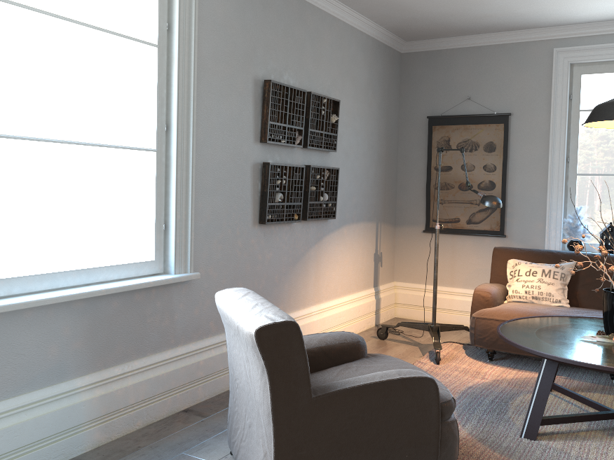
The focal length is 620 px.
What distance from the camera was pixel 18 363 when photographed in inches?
104

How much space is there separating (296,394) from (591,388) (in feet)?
8.82

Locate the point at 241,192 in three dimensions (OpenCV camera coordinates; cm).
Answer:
(-42, -24, 398)

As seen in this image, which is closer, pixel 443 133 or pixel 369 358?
pixel 369 358

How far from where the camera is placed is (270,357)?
2251 millimetres

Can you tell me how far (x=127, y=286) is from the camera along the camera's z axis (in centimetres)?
309

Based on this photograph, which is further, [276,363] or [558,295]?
[558,295]

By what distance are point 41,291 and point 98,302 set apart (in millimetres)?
295

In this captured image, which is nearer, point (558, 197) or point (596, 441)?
point (596, 441)

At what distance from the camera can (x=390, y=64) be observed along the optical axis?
5945 millimetres

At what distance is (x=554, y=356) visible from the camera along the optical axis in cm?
304

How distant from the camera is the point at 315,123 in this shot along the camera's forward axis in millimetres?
4627

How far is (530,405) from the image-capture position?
3.26m

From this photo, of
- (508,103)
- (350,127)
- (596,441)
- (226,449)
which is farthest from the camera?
(508,103)

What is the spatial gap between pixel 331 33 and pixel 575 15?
2.00 metres

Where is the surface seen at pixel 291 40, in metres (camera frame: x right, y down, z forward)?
(-0.11, -1.35, 4.40)

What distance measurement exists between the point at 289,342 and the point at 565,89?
14.0 ft

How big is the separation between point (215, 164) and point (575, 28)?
11.6 ft

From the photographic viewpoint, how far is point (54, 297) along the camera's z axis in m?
2.71

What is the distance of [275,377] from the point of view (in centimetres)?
226

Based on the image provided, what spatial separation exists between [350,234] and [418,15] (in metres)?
1.92

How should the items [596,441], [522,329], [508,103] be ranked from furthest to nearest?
1. [508,103]
2. [522,329]
3. [596,441]

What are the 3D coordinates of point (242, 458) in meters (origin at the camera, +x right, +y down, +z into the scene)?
(-0.28, 0.97, 2.67)
